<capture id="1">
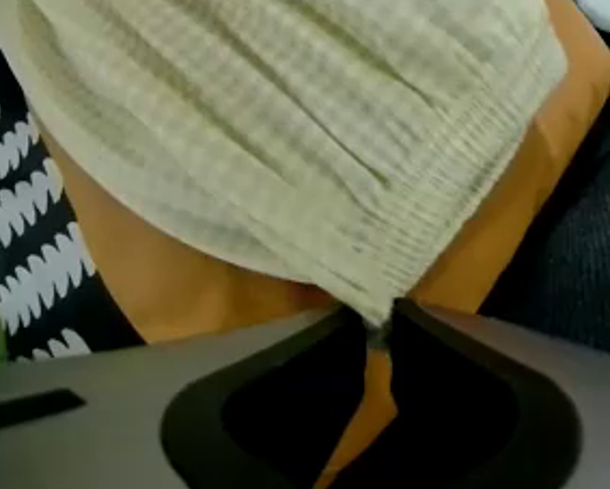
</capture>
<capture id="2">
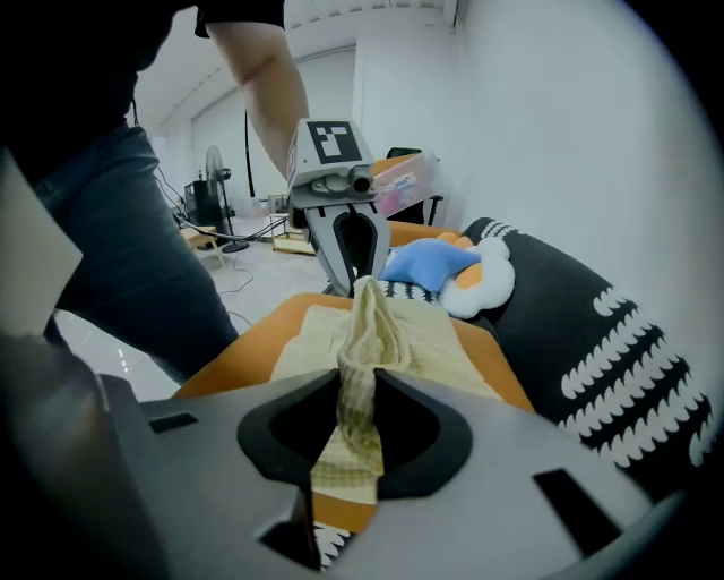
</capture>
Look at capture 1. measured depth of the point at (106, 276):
0.151 meters
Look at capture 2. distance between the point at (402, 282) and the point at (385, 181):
0.885 meters
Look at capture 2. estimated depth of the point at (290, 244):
1.911 meters
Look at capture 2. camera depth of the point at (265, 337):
0.266 meters
